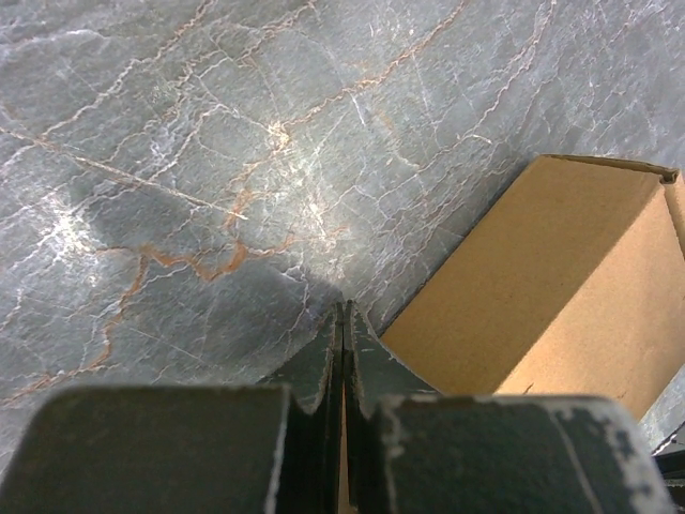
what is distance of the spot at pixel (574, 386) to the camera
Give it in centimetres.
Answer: 13.7 centimetres.
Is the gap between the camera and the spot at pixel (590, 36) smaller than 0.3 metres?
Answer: Yes.
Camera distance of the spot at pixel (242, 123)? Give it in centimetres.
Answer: 12.0 centimetres.
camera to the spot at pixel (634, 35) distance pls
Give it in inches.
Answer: 6.9 inches.
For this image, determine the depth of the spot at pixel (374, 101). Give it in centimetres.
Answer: 13.5 centimetres.
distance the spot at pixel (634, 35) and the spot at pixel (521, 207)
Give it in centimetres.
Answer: 9.7 centimetres.
